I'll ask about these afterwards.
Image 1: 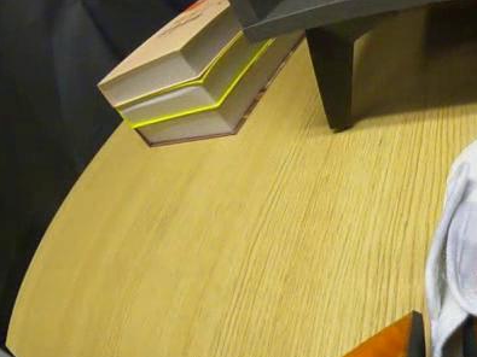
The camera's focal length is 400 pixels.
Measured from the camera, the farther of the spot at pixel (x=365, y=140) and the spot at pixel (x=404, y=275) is the spot at pixel (x=365, y=140).
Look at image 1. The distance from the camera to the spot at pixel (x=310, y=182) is 29 centimeters.
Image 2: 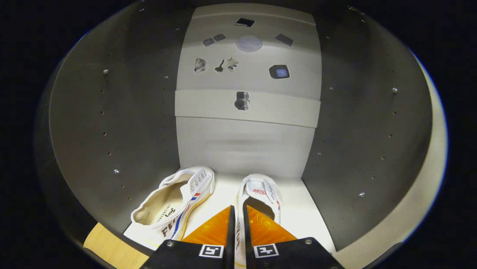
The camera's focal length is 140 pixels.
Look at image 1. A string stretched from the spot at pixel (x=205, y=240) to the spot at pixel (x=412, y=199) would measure 17 centimeters.
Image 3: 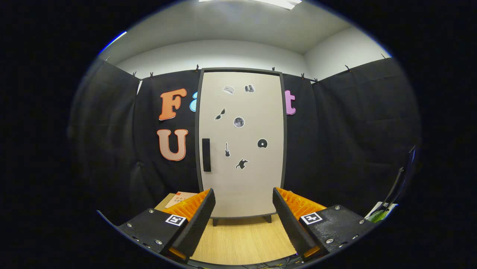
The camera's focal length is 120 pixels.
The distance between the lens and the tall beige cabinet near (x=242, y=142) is 46 centimeters.
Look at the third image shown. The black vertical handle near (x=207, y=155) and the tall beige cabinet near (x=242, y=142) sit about 14 centimeters from each other.
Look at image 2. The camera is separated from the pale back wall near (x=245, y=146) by 35 centimeters.
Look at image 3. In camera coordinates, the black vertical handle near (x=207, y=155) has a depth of 44 centimeters.
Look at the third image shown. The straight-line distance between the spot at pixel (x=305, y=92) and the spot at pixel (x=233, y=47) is 103 centimeters.
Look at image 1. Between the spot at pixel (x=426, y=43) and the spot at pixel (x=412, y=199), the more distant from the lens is the spot at pixel (x=426, y=43).
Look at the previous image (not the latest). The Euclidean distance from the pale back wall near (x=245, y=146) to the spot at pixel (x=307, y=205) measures 21 centimeters.
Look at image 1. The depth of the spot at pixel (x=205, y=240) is 32 centimeters.
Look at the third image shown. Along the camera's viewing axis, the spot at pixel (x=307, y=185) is 125 centimeters out.
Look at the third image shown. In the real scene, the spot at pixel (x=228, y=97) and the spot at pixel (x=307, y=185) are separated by 145 centimeters, point to point.
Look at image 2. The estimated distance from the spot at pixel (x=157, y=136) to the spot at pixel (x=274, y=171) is 31 centimeters.
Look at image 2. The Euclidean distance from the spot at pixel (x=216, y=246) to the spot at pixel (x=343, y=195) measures 21 centimeters.
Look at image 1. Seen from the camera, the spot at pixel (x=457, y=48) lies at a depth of 31 centimeters.
